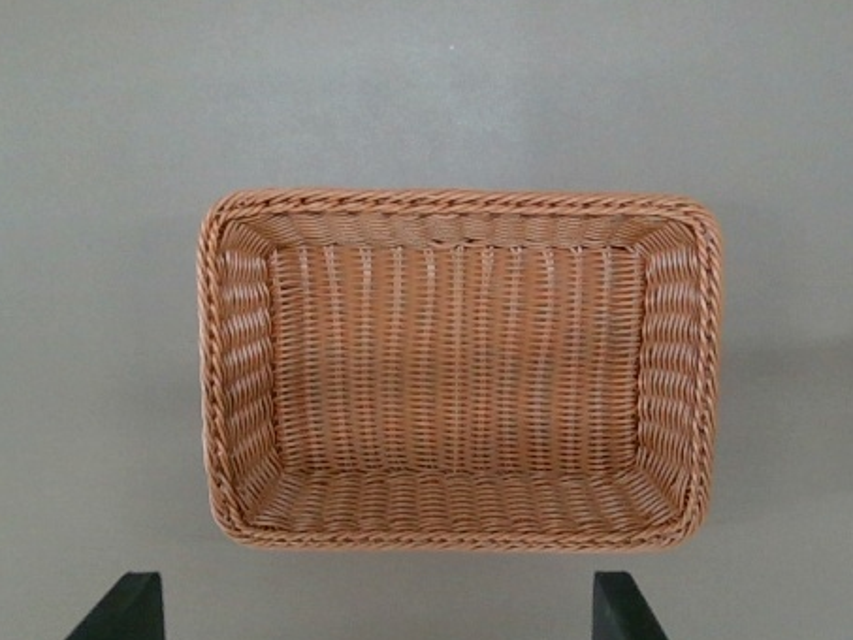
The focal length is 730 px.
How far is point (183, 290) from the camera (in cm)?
53.8
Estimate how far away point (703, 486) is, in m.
0.506
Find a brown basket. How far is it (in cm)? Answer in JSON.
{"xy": [443, 369], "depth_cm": 54.4}
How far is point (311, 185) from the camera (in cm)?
52.8
